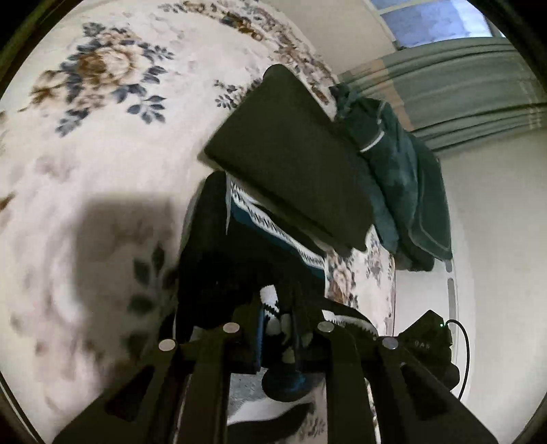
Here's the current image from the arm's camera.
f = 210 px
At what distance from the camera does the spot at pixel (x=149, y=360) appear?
5.2 centimeters

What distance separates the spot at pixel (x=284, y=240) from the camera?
19.8 centimeters

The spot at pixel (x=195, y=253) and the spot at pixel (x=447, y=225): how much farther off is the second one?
58.3 centimeters

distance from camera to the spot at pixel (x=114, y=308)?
12.3 centimeters

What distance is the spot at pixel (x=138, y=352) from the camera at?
12.6 centimeters

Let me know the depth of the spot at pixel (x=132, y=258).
14.7 centimeters

